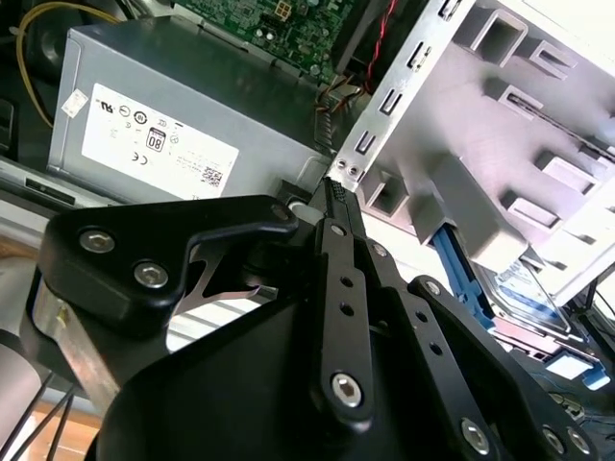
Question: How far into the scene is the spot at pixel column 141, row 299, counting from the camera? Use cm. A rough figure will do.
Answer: approx. 7cm

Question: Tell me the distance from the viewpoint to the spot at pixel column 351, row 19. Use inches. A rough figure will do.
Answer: approx. 9in

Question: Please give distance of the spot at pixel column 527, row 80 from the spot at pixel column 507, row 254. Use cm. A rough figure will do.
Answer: approx. 17cm

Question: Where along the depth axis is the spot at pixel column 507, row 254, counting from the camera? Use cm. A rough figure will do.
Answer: approx. 24cm

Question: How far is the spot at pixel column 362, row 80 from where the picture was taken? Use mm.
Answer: approx. 184mm

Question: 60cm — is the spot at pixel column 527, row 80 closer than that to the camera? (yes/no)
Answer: yes

